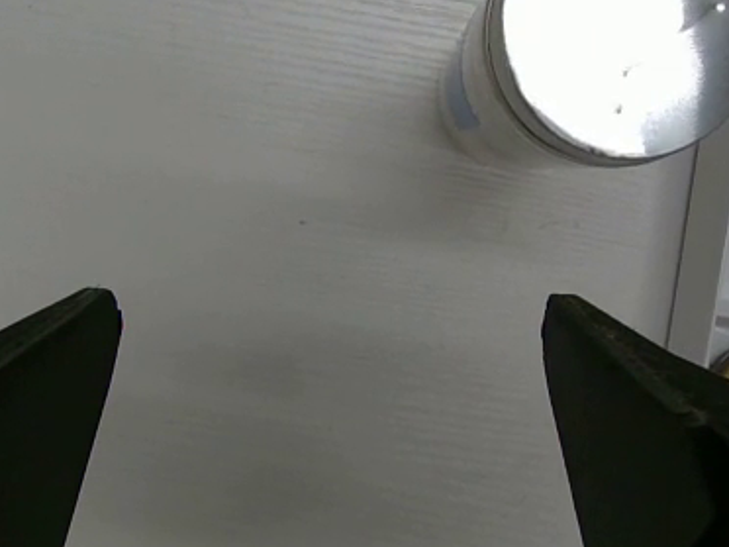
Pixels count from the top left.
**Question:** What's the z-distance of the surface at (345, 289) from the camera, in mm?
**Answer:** about 315 millimeters

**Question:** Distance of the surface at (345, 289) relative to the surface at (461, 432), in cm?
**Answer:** about 7.6 centimeters

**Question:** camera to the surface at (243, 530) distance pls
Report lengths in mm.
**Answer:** about 329 millimeters

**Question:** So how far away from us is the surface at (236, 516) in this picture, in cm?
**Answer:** about 32.8 centimeters

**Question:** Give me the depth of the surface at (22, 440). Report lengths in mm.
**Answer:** about 111 millimeters

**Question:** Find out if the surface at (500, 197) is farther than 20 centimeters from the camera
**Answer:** yes

